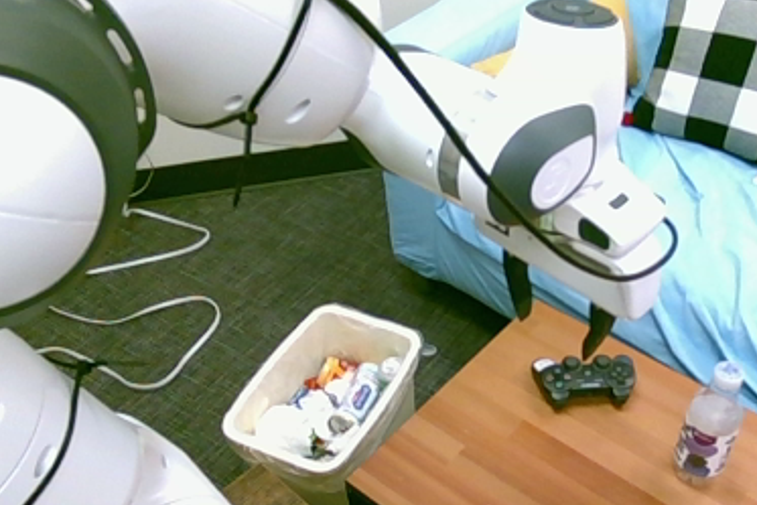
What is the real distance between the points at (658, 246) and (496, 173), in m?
0.199
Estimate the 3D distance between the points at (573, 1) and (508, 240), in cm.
24.1
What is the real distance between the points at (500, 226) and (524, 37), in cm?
22.5
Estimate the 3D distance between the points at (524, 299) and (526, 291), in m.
0.010
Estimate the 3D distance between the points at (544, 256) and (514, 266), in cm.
6.4
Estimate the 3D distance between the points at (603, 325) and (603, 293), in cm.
6.5
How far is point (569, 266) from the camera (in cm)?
71.7
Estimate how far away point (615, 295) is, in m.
0.691
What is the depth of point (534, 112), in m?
0.536
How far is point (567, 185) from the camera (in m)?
0.572
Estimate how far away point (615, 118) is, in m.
0.607
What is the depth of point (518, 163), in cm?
53.2
